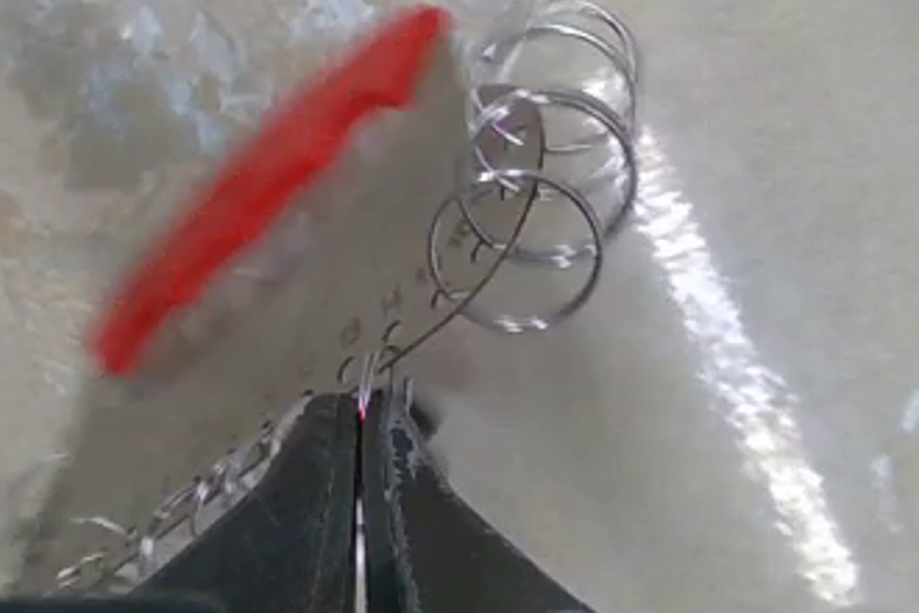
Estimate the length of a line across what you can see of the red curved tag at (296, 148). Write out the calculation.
Real span ≈ 11.3 cm
Edges: (92, 346), (441, 10)
Span in the image = √((441 − 92)² + (346 − 10)²) = 484 px
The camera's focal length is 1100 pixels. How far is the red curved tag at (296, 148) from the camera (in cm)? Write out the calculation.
Distance = focal length × real span ÷ span in the image = 1100 × 11.3 ÷ 484 = 25.7 cm
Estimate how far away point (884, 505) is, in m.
0.24
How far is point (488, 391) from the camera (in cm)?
24.8
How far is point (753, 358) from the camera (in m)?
0.24
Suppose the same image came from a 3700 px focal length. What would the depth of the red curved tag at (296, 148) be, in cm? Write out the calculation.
Distance = focal length × real span ÷ span in the image = 3700 × 11.3 ÷ 484 = 86.4 cm
